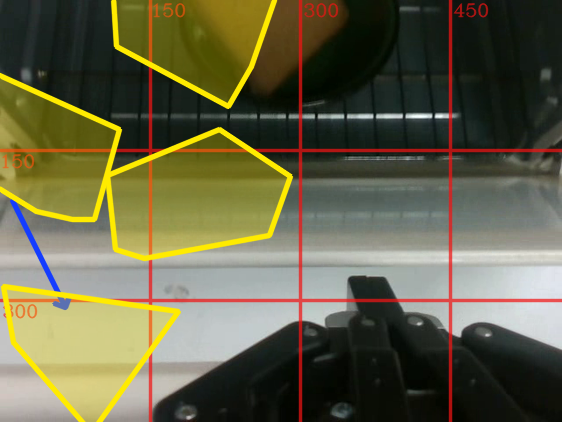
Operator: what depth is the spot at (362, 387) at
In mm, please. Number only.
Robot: 102
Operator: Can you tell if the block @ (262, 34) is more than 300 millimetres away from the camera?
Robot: yes
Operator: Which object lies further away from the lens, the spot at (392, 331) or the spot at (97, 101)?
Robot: spot at (97, 101)
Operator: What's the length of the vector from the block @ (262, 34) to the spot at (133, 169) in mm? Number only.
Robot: 150
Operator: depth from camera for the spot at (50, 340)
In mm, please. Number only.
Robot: 412
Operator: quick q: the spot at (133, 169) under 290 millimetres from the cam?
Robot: no
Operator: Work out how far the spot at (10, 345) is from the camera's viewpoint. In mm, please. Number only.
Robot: 410
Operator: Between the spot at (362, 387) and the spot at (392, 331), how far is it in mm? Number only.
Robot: 37
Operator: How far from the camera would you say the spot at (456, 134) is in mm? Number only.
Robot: 465
